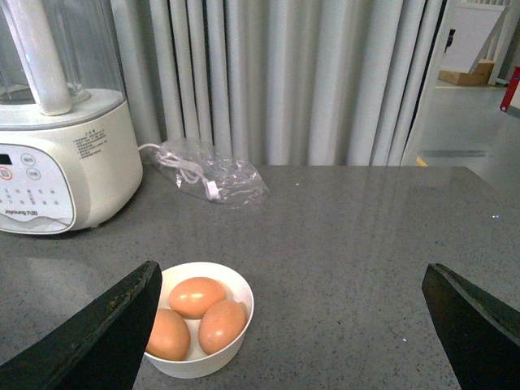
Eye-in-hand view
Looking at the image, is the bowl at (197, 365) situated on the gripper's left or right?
left

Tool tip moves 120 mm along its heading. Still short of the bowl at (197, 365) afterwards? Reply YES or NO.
NO

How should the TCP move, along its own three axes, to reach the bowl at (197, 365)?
left 60 mm; down 182 mm; forward 85 mm

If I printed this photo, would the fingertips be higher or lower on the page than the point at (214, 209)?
lower

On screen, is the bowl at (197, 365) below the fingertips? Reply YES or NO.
YES

